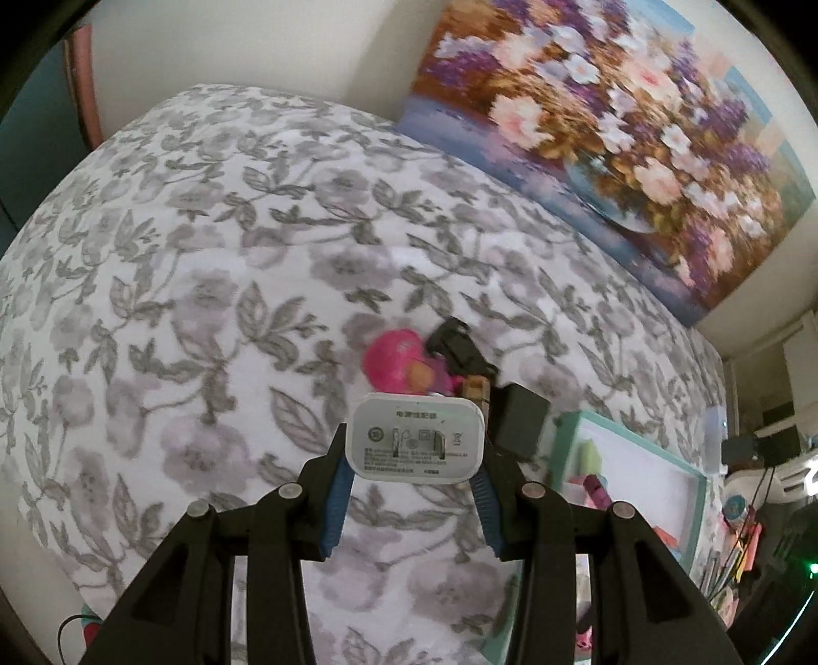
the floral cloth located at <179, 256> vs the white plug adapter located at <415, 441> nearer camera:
The white plug adapter
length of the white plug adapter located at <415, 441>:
39 mm
